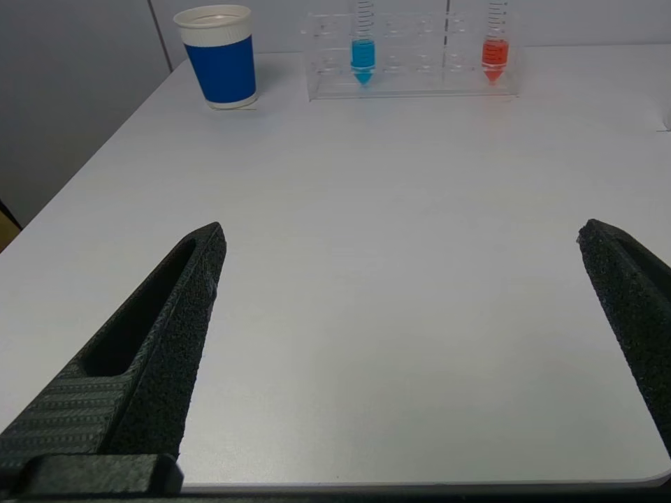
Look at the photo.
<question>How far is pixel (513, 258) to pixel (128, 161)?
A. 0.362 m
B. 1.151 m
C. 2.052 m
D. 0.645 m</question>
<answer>A. 0.362 m</answer>
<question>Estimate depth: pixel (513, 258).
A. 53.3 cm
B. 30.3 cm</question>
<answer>B. 30.3 cm</answer>
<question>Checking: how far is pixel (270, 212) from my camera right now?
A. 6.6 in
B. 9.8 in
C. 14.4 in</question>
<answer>C. 14.4 in</answer>
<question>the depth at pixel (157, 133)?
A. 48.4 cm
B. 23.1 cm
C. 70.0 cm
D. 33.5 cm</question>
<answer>A. 48.4 cm</answer>
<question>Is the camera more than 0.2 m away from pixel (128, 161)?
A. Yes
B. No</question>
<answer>A. Yes</answer>
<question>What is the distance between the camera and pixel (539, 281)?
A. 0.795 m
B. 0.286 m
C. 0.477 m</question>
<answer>B. 0.286 m</answer>
